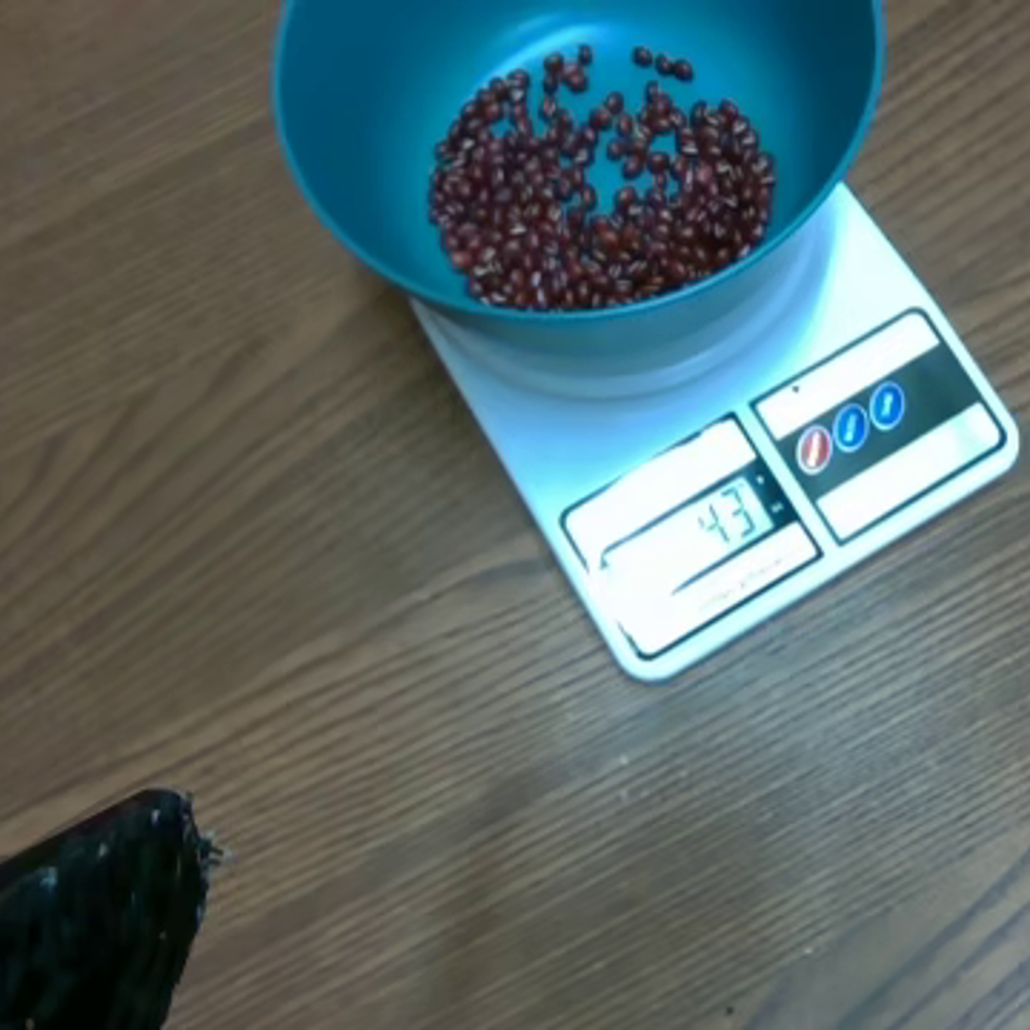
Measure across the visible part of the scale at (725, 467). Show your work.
True span ≈ 15.2 cm
Opposite edges: (526, 501), (915, 275)
Span in pixels = √((915 - 526)² + (501 - 275)²) = 450 px
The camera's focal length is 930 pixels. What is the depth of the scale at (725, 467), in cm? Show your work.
Distance from the camera = focal length × true span / span in pixels = 930 × 15.2 / 450 = 31.4 cm
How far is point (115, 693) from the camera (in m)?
0.320
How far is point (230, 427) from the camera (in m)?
0.344
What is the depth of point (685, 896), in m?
0.292
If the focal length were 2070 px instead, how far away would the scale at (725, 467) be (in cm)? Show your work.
Distance from the camera = focal length × true span / span in pixels = 2070 × 15.2 / 450 = 69.9 cm
